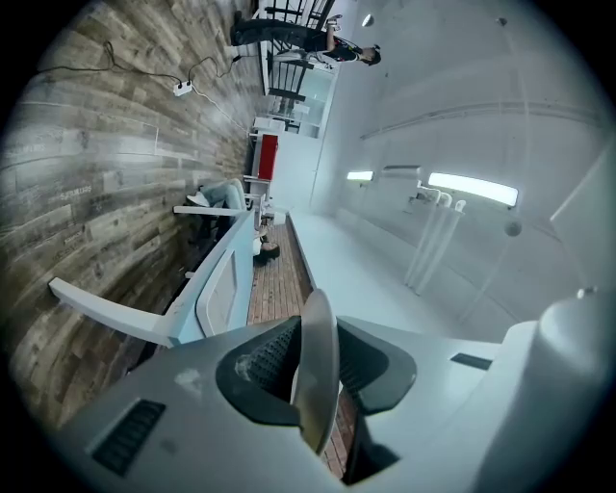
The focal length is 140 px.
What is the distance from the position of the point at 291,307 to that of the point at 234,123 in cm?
307.5

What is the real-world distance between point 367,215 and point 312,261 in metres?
2.284

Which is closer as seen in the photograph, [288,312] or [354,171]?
[288,312]

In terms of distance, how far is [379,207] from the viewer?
3125 mm

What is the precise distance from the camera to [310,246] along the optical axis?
2.492 m

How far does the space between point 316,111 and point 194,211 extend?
16.549 ft

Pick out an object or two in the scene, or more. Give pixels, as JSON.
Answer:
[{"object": "brim", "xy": [318, 371]}]

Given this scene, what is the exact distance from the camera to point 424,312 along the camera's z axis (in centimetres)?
138.2

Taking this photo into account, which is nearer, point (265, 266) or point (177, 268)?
point (177, 268)

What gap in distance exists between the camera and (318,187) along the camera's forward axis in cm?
464.3

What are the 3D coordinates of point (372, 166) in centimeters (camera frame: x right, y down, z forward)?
(172.0, -224.7, 363.5)

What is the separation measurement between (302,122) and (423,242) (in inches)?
192.38

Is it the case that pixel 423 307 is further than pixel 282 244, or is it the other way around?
pixel 282 244

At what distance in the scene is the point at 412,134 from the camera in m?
2.307

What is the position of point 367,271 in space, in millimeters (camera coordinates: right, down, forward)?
(831, 376, 2055)

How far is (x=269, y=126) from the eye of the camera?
3.320 m

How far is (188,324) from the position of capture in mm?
238

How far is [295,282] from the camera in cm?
172.8
